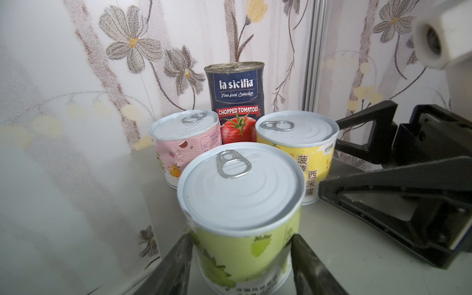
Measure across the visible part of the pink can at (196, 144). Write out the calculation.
True span ≈ 6.9 cm
Edge pixels: (157, 156), (221, 137)
Apparent span = sqrt((221 - 157)^2 + (156 - 137)^2) = 67 px
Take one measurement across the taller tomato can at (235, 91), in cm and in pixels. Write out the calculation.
True span ≈ 6.2 cm
Edge pixels: (210, 95), (262, 88)
Apparent span = sqrt((262 - 210)^2 + (95 - 88)^2) = 52 px
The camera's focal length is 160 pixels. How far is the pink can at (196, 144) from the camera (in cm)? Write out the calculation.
Depth = focal length * true span / apparent span = 160 * 6.9 / 67 = 16.5 cm
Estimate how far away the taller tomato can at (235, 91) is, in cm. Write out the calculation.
Depth = focal length * true span / apparent span = 160 * 6.2 / 52 = 19.1 cm
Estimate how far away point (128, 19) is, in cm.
29.1
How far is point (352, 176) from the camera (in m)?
0.11
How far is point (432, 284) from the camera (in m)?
0.10
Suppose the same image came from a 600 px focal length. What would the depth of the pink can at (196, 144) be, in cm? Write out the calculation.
Depth = focal length * true span / apparent span = 600 * 6.9 / 67 = 61.8 cm
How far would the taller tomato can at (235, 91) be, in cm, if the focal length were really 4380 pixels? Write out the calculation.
Depth = focal length * true span / apparent span = 4380 * 6.2 / 52 = 522.2 cm
